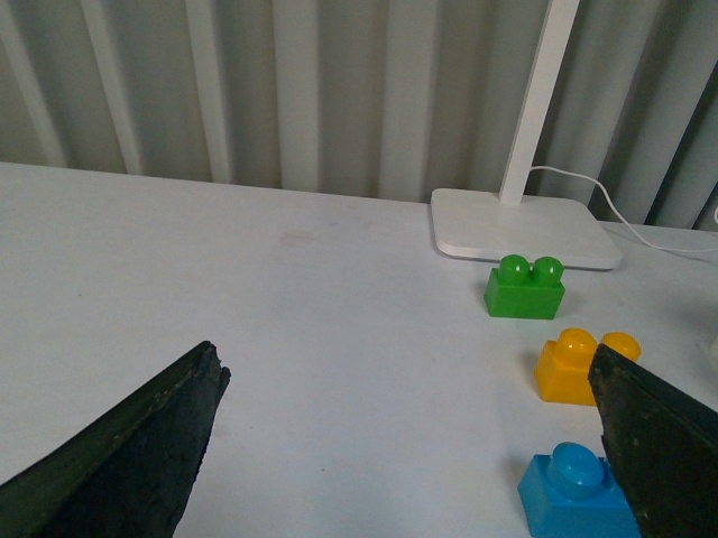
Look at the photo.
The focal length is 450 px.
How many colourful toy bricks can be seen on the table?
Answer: There are three toy bricks on the table.
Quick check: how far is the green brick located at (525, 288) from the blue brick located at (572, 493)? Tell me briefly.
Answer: The distance is about 20.3 cm.
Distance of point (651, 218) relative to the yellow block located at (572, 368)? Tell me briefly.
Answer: Around 46.1 cm, point to point.
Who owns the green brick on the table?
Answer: Can't tell from the photo.
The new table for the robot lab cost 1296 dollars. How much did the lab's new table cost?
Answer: The table cost 1296 dollars.
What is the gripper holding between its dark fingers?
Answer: Nothing.
